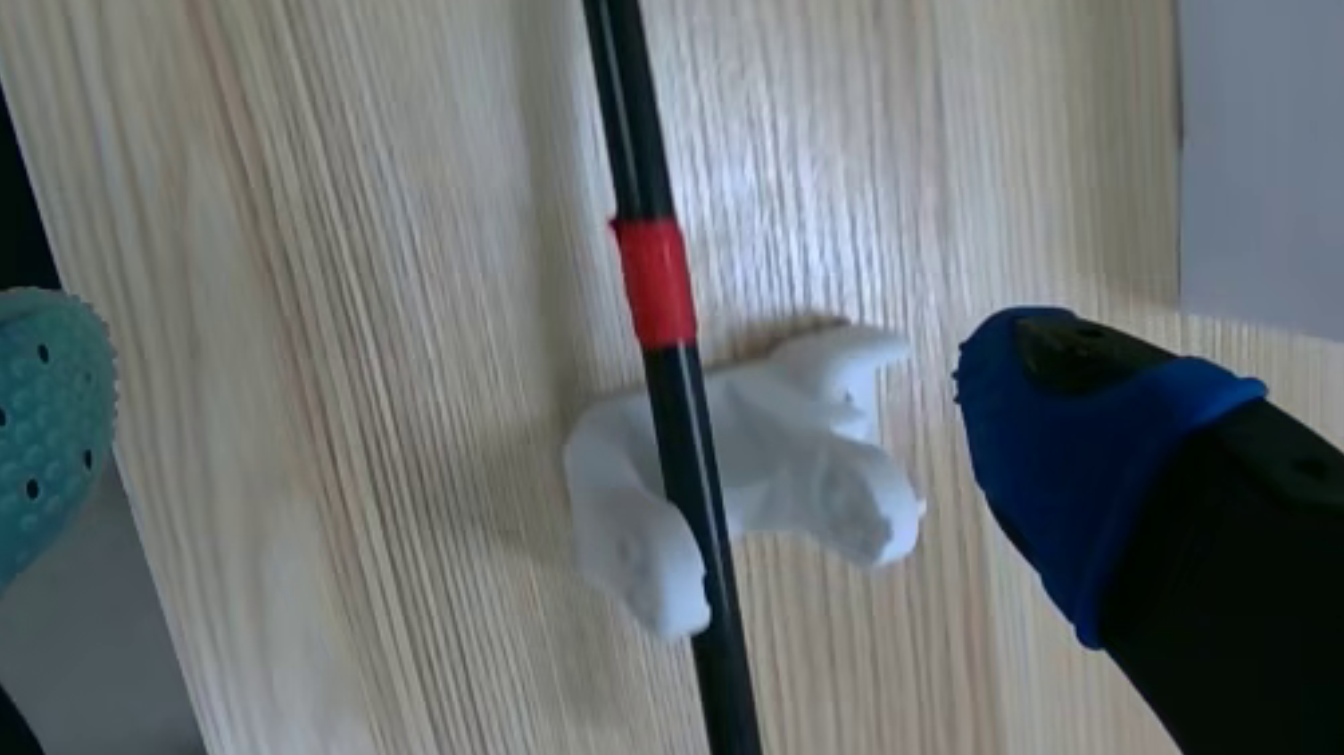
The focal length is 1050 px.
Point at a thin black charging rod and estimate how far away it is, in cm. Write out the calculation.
Position in the image: (622, 105)
Edge pixels: (617, 242), (680, 231)
Size in pixels = √((680 - 617)² + (242 - 231)²) = 64 px
Physical size ≈ 1.3 cm
Depth = focal length × physical size / size in pixels = 1050 × 1.3 / 64 = 21.3 cm
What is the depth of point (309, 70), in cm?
20.5
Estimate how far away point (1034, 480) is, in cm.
9.7
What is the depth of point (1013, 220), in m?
0.276
